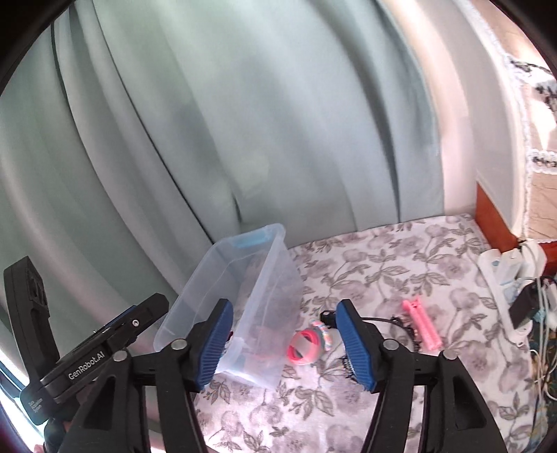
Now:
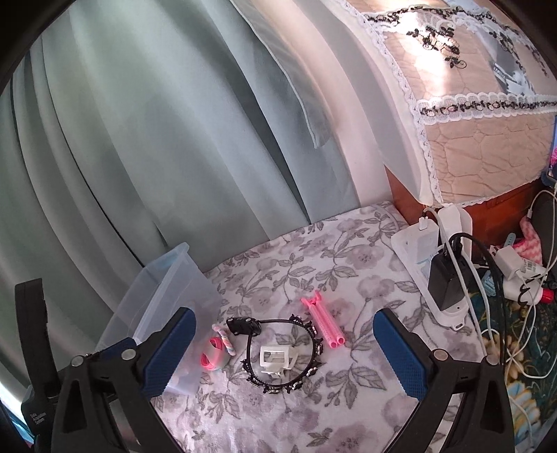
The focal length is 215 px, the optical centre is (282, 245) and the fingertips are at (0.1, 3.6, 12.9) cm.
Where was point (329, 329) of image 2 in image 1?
[430, 334]
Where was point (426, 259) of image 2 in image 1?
[508, 282]
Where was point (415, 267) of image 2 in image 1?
[499, 288]
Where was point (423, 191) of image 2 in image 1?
[516, 224]
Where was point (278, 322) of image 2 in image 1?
[375, 320]
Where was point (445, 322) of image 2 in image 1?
[513, 339]
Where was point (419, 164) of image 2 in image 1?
[520, 201]
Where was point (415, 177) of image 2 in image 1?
[513, 210]
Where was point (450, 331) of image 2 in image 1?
[515, 346]
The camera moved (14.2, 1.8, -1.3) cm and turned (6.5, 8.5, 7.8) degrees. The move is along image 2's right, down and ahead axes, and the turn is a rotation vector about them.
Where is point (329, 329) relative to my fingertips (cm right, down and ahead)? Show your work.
Match in image 1: (430, 334)
Lens distortion: too large to triangulate
Depth ≈ 28.1 cm
Right of the camera ≈ 6.6 cm
Down from the camera ≈ 11.8 cm
Offset = (right, down, depth) - fingertips = (6.6, 11.8, 28.1) - (0.1, 3.6, 12.9) = (6.5, 8.2, 15.2) cm
Is that point where the fingertips would close? no
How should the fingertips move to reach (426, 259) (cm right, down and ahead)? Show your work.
Match in image 1: (508, 282)
Lens distortion: too large to triangulate
Depth ≈ 26.2 cm
Right of the camera ≈ 21.1 cm
Down from the camera ≈ 2.0 cm
Offset = (right, down, depth) - fingertips = (21.1, 2.0, 26.2) - (0.1, 3.6, 12.9) = (21.0, -1.6, 13.3) cm
Is that point where the fingertips would close? no
